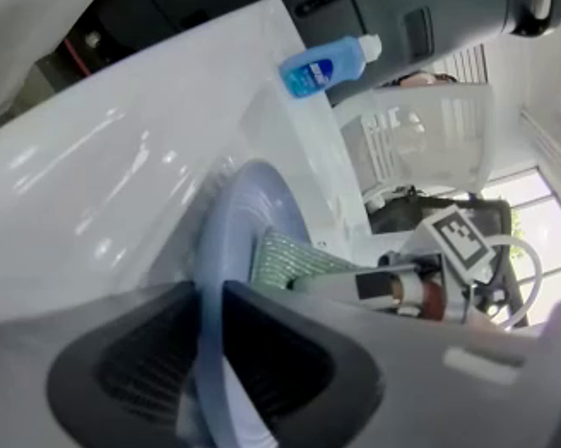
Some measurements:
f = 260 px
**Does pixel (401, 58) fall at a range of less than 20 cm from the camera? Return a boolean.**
False

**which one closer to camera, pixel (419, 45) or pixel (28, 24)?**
Pixel (28, 24).

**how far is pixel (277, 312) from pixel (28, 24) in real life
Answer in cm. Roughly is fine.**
Approx. 48 cm.

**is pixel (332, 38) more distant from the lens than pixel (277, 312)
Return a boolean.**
True

